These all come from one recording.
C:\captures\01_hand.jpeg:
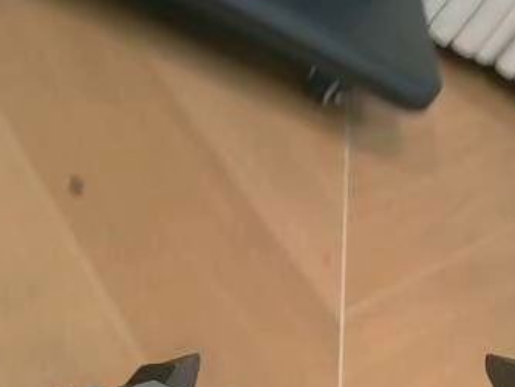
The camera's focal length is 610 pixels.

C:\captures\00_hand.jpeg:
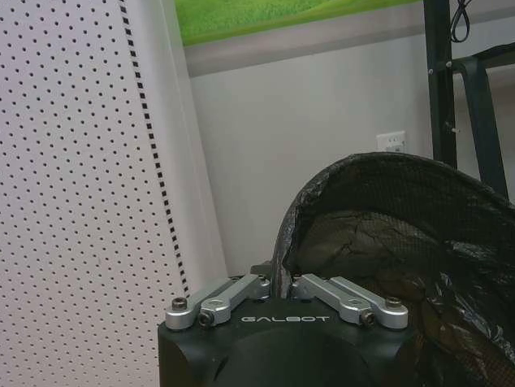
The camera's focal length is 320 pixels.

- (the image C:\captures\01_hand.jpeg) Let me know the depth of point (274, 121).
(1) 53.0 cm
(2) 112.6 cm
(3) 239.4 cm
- (1)
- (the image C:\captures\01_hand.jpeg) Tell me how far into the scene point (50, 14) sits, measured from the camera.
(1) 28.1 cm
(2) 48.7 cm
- (2)
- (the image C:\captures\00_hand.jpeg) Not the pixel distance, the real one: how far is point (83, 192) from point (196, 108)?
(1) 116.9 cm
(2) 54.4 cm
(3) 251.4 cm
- (2)
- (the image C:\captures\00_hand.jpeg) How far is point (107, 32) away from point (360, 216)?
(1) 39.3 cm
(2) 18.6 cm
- (1)
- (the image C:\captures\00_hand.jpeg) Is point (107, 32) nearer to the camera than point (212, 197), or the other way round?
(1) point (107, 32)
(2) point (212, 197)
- (1)
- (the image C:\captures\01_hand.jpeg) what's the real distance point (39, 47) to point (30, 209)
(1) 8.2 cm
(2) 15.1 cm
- (2)
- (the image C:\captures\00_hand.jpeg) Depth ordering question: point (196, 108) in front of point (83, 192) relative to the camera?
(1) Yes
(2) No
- (2)
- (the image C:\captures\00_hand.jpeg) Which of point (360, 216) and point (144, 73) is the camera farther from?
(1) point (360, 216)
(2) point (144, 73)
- (2)
